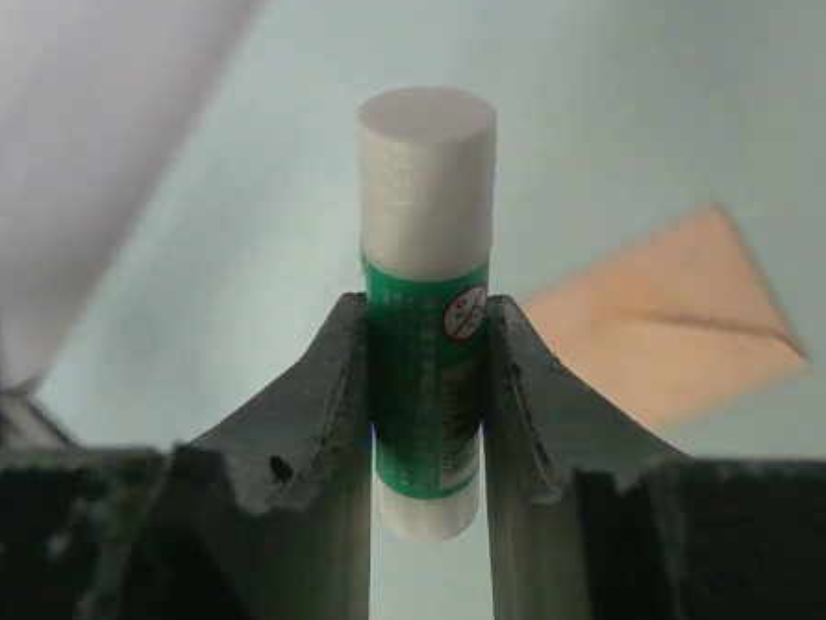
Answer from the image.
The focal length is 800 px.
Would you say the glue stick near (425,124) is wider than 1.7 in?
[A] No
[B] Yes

A

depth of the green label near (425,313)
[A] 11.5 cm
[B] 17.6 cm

A

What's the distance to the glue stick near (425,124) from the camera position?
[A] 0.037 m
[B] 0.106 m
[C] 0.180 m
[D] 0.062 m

B

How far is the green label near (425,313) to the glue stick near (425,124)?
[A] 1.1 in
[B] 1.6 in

A

